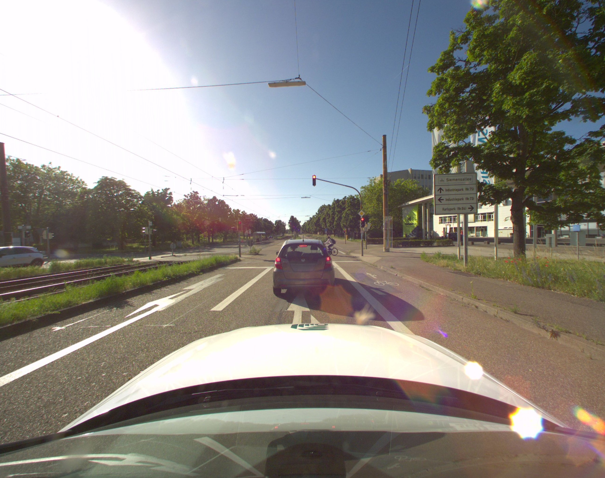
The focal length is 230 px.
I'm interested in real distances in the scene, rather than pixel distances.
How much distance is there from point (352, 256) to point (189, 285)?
1395cm

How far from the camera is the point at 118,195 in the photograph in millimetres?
39757

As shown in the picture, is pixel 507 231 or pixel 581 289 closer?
pixel 581 289

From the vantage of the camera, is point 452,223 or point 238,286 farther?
point 452,223

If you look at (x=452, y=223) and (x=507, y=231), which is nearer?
(x=507, y=231)

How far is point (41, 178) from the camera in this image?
41950mm

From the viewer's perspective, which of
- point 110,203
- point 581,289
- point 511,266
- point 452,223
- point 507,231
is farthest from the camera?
point 452,223

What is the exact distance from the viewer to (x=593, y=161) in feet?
27.3

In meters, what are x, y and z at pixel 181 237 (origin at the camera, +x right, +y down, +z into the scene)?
(-30.99, -0.53, 59.16)

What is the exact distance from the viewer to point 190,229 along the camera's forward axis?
5585 centimetres

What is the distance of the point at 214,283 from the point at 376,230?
48174mm

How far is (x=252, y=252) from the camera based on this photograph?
2278 centimetres

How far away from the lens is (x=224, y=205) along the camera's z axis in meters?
71.8

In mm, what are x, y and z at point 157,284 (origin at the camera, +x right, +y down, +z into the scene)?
(-4751, 1472, 7599)

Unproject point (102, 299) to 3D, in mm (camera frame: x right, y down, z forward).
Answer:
(-4817, 1440, 5596)

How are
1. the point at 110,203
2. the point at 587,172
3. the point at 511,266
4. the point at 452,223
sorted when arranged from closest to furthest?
1. the point at 511,266
2. the point at 587,172
3. the point at 110,203
4. the point at 452,223

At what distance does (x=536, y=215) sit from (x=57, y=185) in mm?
65460

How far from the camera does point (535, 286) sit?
621cm

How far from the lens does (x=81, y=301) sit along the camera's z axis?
528 cm

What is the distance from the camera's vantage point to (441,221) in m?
76.3

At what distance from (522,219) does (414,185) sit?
4688 centimetres

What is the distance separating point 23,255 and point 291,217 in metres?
44.7

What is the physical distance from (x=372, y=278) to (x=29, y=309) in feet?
29.1
